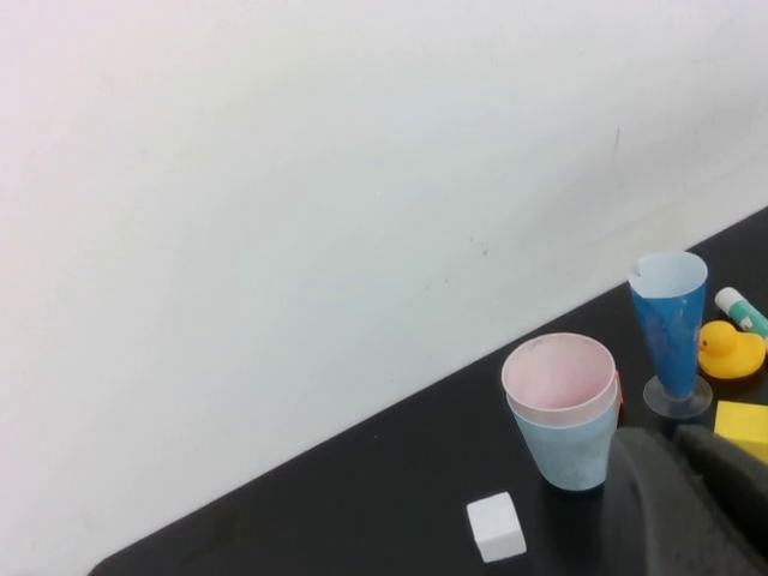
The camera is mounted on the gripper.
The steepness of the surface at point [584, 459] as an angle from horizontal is 78°.
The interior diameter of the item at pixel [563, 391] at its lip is 6.9cm.
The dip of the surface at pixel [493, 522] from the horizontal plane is 3°.
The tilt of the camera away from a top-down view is 58°.
